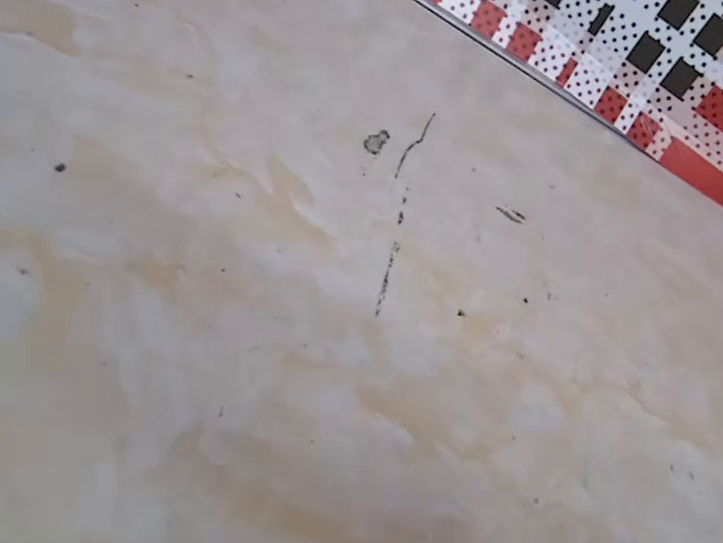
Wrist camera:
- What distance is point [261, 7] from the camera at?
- around 36.1 cm
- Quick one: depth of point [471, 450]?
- around 23.7 cm
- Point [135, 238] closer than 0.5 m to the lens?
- yep
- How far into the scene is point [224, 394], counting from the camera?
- around 21.6 cm
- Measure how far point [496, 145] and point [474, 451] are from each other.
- around 18.7 cm
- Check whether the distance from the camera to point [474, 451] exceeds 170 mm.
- yep
